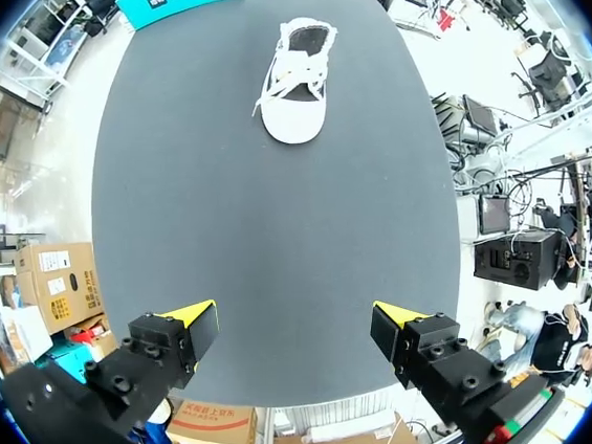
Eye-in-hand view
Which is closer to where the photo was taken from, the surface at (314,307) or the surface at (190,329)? The surface at (190,329).
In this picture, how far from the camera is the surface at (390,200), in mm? 323 mm.
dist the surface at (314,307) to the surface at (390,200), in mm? 201 mm.
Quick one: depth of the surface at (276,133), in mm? 302 mm.
